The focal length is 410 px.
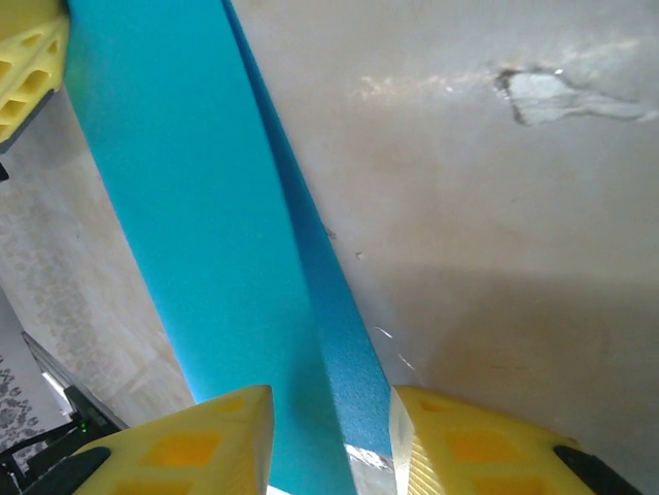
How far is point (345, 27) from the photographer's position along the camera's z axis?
0.216 ft

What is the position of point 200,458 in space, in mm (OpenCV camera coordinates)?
(-20, 32, 62)

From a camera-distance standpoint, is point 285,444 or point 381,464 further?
point 285,444

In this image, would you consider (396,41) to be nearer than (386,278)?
Yes

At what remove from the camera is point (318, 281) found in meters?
0.096

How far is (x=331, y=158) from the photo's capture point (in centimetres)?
7.9

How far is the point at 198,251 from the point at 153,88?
49 mm

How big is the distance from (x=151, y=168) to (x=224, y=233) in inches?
1.47

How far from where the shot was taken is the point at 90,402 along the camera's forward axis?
42.6 cm

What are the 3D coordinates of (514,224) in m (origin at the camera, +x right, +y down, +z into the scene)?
(0.028, -0.004, 0.061)

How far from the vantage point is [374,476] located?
0.379ft

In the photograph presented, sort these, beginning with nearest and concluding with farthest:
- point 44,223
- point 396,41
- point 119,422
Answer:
point 396,41 → point 44,223 → point 119,422

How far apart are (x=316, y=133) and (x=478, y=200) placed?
1.33 inches

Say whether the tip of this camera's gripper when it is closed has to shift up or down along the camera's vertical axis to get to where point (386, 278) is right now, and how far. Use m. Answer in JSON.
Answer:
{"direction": "up", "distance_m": 0.030}

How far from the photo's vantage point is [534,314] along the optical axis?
0.211ft

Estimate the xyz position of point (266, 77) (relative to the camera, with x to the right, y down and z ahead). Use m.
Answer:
(-0.013, -0.035, 0.082)

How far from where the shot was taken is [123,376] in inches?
10.93

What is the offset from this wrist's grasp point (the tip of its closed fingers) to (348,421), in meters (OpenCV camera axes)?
(0.005, 0.011, 0.018)

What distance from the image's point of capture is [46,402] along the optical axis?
2.120 ft

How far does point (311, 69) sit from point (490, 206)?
0.040 m

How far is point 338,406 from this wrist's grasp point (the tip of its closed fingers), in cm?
2.0

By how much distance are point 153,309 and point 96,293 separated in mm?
80

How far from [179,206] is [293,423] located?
0.255ft

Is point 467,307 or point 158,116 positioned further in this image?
point 158,116

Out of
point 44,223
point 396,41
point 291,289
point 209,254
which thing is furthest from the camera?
point 44,223

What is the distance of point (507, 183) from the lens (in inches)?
2.33

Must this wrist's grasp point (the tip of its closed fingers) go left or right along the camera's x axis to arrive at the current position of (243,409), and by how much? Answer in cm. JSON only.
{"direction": "left", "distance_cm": 1.7}
